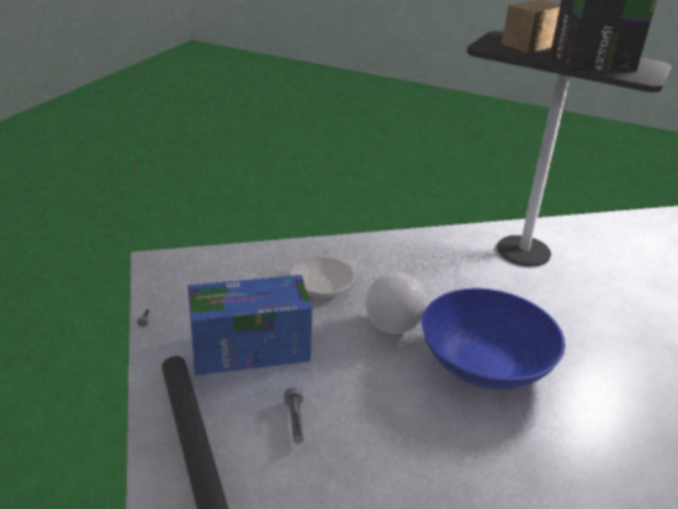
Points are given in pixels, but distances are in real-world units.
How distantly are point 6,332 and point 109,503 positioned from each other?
0.767 m

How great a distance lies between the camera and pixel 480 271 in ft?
3.014

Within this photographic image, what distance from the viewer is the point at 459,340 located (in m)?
0.789

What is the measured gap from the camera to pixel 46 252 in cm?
251.6

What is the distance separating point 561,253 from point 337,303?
34.4 centimetres

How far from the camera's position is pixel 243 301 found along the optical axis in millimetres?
719

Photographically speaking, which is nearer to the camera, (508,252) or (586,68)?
(586,68)

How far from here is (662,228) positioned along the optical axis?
104.1cm

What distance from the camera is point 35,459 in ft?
5.742

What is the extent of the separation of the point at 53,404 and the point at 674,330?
1625 mm

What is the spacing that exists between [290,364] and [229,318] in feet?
0.311

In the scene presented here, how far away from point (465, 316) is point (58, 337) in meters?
1.677

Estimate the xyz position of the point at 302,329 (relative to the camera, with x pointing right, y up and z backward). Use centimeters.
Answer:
(-3.8, -7.9, -72.8)

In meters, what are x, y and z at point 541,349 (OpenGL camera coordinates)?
(0.223, -0.104, -0.760)

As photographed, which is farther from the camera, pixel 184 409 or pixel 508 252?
pixel 508 252

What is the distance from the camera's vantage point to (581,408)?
71.5 cm

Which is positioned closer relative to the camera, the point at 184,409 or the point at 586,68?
the point at 184,409

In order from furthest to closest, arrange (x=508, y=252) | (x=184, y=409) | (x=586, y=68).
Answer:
(x=508, y=252) → (x=586, y=68) → (x=184, y=409)

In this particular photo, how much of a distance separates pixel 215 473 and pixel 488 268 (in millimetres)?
480

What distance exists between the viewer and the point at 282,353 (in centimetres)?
73.9

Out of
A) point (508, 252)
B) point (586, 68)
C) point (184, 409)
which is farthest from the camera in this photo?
point (508, 252)

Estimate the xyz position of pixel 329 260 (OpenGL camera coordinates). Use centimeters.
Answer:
(-1.2, -0.8, -89.2)

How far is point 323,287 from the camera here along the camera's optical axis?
86.4 centimetres
